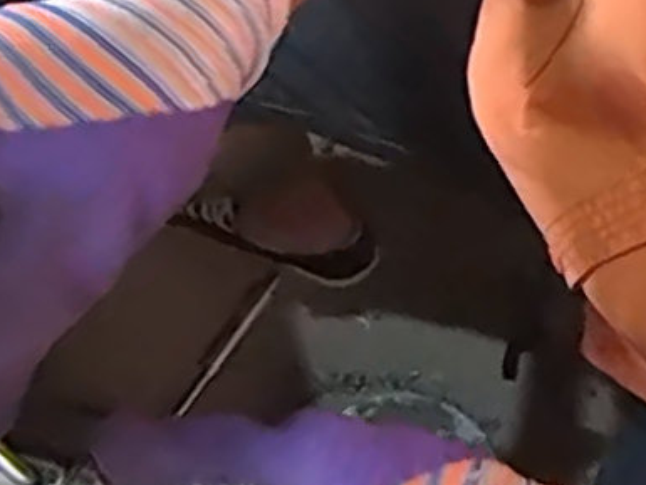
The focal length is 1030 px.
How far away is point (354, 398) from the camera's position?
2.918ft

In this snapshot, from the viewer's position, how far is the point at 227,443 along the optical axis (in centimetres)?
24.9

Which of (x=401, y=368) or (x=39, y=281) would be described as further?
(x=401, y=368)

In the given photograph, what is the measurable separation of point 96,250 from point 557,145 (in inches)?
6.66

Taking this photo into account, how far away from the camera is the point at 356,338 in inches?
35.50

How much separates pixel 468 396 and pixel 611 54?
2.044 feet

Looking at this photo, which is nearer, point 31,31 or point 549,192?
point 31,31

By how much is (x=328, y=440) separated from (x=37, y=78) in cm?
10.5

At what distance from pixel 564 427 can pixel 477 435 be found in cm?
7.6

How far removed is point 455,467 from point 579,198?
5.19 inches

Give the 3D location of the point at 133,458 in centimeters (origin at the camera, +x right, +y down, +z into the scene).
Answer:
(-4.4, 5.1, 25.1)

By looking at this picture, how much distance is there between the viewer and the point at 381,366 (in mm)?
897

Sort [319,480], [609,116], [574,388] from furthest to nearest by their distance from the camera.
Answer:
[574,388]
[609,116]
[319,480]

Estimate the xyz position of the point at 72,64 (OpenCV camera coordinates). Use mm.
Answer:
(-56, -40, 250)

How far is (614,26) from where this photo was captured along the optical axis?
29.0cm

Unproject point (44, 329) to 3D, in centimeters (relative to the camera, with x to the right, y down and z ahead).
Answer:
(-6.1, 2.0, 24.4)

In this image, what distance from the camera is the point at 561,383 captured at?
34.65 inches

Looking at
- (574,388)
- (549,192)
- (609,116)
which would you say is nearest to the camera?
(609,116)

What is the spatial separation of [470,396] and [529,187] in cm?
55.4

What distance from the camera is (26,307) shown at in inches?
9.54

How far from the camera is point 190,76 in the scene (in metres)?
0.260

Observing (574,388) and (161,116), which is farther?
(574,388)

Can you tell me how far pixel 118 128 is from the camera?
0.807ft
